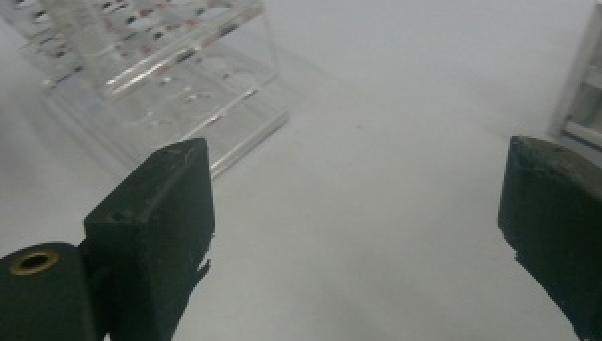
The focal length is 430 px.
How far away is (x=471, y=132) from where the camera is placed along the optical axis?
8.66 inches

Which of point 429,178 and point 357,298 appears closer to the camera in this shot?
point 357,298

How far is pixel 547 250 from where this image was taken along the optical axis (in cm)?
8.5

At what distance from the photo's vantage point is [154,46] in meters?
0.184

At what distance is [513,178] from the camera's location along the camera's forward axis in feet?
0.311

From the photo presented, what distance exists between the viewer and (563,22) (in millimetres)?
268

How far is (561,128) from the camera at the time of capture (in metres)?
0.204

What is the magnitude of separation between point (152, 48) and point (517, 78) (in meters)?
0.194

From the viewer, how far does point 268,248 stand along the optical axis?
0.194m

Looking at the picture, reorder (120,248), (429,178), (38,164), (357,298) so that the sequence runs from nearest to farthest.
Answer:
(120,248) < (357,298) < (429,178) < (38,164)

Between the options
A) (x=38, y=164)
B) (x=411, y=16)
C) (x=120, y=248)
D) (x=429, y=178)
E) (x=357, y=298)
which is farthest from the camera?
(x=411, y=16)

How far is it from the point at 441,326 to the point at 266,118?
0.469 feet

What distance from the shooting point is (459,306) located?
0.538 ft

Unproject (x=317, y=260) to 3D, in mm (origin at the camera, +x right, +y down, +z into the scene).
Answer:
(8, 39, 187)

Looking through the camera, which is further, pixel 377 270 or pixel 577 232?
pixel 377 270

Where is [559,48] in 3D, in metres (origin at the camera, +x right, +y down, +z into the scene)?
(0.156, -0.074, 0.252)

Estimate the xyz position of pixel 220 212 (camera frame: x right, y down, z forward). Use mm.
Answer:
(-38, 20, 211)

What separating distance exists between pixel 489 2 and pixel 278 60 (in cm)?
15.3

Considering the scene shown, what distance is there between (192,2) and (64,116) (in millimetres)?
127

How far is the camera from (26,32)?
0.687ft

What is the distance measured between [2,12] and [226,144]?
0.419 feet

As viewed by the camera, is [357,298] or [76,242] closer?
[357,298]

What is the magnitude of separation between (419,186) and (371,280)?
53mm
